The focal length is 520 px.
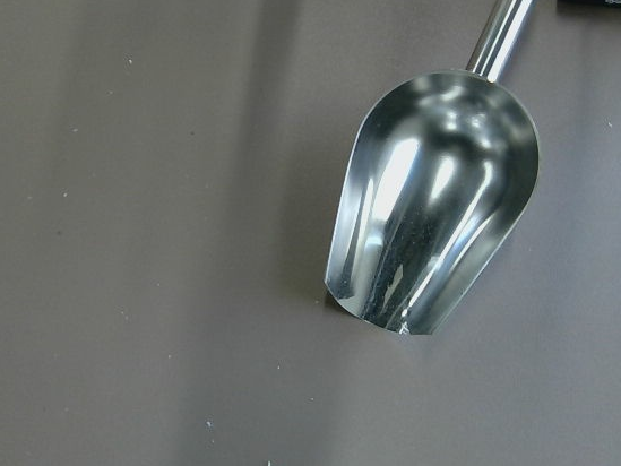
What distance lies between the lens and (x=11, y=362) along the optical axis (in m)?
0.334

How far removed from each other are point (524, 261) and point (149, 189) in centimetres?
23.3

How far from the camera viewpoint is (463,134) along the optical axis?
0.289 metres

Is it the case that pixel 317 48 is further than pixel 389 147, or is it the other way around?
pixel 317 48

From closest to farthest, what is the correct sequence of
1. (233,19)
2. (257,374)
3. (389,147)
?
1. (389,147)
2. (257,374)
3. (233,19)

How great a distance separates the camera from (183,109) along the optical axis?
33.5cm

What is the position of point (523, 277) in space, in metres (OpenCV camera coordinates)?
(0.124, 0.026, 0.303)

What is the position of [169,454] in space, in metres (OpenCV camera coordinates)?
(-0.085, 0.133, 0.318)

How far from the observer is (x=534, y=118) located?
0.310 metres

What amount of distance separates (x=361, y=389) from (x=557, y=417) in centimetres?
11.1

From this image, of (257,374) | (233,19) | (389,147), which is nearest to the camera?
(389,147)

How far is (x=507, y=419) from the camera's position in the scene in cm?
29.8

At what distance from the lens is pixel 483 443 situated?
29.8cm

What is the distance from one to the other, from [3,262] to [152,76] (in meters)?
0.153

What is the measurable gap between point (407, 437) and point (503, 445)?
0.054 meters

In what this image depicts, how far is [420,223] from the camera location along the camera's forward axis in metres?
0.295

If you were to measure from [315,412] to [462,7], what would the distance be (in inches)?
10.36

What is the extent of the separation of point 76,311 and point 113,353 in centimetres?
3.6

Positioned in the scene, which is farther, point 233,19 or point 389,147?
point 233,19

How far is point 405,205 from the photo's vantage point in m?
0.297

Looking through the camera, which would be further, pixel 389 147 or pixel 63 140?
pixel 63 140

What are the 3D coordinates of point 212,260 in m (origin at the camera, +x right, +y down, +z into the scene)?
(-0.061, 0.017, 0.325)

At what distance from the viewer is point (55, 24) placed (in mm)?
350
